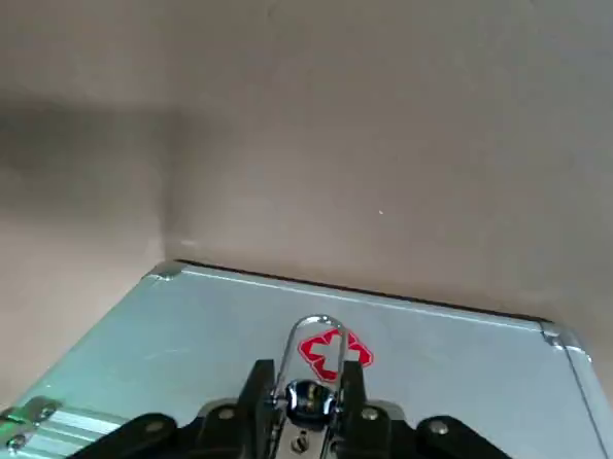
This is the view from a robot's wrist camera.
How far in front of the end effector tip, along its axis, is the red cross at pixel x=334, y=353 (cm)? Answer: Along the tool axis, the red cross at pixel x=334, y=353 sits beyond the tool tip by 2.8 centimetres.
